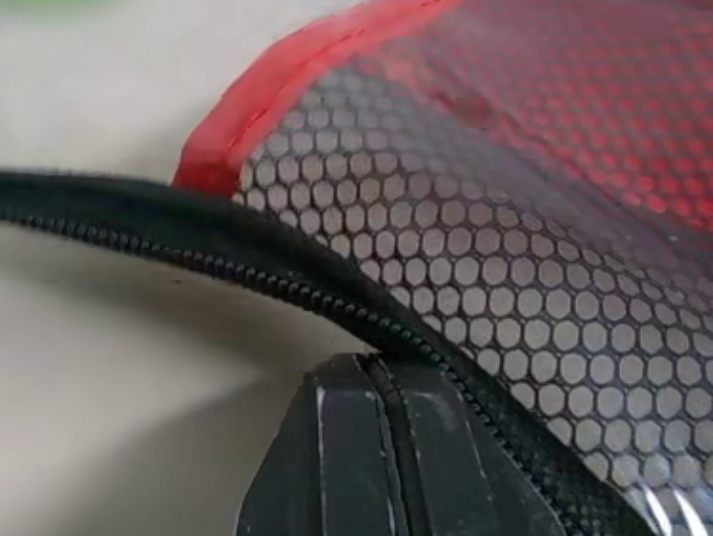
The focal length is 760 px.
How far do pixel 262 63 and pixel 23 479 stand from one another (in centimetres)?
7.3

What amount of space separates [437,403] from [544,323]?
31 mm

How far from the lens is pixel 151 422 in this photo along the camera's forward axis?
0.11 meters

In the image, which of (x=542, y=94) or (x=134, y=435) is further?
(x=542, y=94)

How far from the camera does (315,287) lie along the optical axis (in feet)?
0.33

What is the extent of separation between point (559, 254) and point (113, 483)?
0.229 feet

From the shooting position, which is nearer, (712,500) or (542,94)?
(712,500)

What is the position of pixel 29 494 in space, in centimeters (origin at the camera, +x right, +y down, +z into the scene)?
(-4.4, 3.0, 9.5)

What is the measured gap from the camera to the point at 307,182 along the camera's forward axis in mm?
107

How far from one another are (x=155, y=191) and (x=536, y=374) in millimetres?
57

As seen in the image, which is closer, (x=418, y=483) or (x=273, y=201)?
(x=418, y=483)

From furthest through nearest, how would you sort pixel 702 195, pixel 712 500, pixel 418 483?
pixel 702 195 > pixel 712 500 > pixel 418 483

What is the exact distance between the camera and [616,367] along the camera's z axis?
100 millimetres

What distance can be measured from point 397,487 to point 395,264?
42mm

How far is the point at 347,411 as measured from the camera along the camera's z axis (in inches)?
2.92

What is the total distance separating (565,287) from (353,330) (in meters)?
0.03

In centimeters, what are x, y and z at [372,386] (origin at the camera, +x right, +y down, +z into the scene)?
(0.2, 1.3, 8.1)

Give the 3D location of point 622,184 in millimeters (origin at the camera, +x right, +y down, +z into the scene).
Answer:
(46, -14, 133)

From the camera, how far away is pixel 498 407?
0.09 metres

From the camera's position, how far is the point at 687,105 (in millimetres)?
145

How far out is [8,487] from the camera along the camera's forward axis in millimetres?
95

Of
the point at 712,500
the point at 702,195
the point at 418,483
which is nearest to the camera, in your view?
the point at 418,483

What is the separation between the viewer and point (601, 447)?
9.4 centimetres
